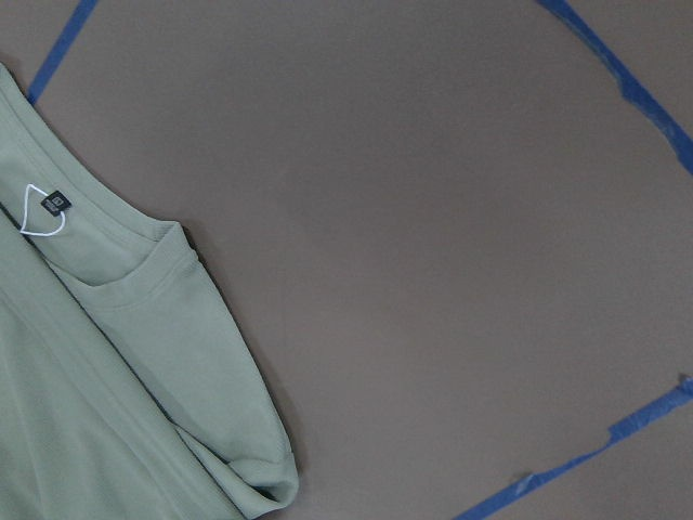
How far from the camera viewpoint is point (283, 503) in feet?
1.121

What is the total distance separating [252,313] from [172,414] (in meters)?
0.106

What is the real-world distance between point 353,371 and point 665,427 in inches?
6.91

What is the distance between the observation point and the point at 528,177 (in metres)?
0.260

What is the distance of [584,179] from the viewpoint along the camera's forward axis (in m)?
0.254

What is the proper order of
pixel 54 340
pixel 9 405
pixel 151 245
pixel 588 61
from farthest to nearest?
pixel 9 405 > pixel 54 340 > pixel 151 245 > pixel 588 61

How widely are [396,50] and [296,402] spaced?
223mm

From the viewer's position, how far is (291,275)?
0.310 metres

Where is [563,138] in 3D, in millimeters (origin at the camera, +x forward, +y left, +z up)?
(252, -108, 60)

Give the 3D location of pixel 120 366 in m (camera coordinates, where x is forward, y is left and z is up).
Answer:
(0.356, 0.161, -0.077)

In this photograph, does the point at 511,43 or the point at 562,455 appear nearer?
the point at 511,43

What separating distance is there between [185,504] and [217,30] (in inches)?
12.56

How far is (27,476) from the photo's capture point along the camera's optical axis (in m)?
0.410

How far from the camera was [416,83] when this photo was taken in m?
0.264

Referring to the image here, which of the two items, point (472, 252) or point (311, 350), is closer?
point (472, 252)

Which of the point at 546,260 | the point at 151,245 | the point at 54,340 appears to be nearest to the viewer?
the point at 546,260

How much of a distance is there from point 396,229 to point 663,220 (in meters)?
0.134

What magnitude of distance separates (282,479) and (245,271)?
0.472 feet

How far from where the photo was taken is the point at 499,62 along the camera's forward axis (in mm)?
251

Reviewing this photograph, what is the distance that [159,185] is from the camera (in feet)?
1.050

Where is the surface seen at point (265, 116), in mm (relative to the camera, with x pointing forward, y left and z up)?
(291, 48, 82)

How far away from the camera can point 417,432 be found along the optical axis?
0.312 m

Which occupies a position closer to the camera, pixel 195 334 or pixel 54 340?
pixel 195 334
